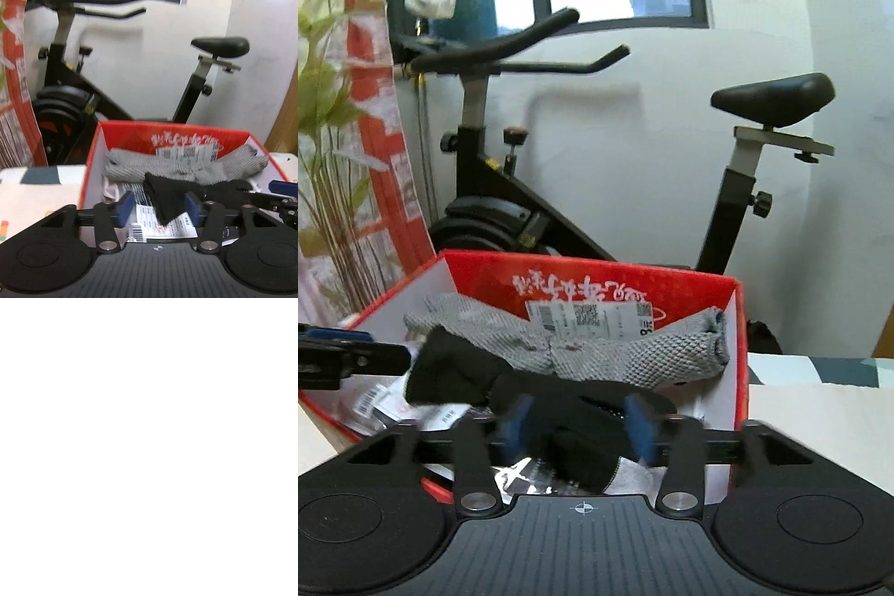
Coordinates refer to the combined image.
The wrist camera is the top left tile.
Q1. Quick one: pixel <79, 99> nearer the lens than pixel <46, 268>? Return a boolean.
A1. false

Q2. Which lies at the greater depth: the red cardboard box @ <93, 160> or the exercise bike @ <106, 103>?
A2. the exercise bike

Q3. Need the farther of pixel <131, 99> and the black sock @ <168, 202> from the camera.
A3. pixel <131, 99>

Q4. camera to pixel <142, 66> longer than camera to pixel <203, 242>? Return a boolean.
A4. true

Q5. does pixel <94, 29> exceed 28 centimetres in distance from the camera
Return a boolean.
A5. true

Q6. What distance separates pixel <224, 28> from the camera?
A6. around 74.6 centimetres

